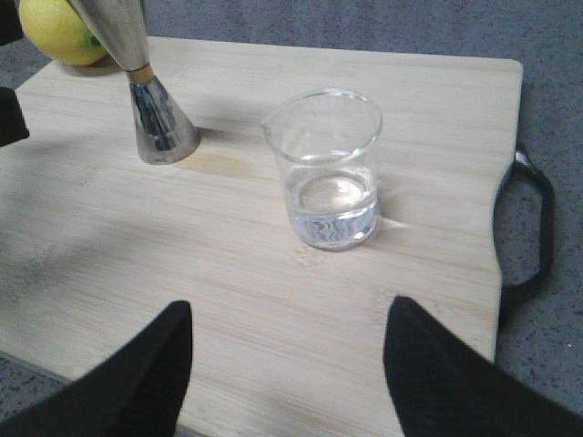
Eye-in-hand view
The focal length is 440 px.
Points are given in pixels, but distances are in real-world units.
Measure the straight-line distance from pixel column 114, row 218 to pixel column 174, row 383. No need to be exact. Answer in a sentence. From pixel column 114, row 218 to pixel column 174, row 383 it is 173mm.
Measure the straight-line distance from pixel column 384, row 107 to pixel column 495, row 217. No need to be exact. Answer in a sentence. From pixel column 384, row 107 to pixel column 495, row 217 it is 97mm.
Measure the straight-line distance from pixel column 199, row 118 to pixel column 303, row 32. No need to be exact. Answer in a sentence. From pixel column 199, row 118 to pixel column 303, row 32 it is 161mm.
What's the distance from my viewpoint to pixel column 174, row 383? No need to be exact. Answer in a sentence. The depth of pixel column 174, row 383 is 96mm.
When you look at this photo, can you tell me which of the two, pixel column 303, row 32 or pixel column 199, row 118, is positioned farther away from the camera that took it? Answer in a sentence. Of pixel column 303, row 32 and pixel column 199, row 118, the more distant from the viewpoint is pixel column 303, row 32.
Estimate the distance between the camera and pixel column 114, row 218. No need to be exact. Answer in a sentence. In camera coordinates, pixel column 114, row 218 has a depth of 249mm.
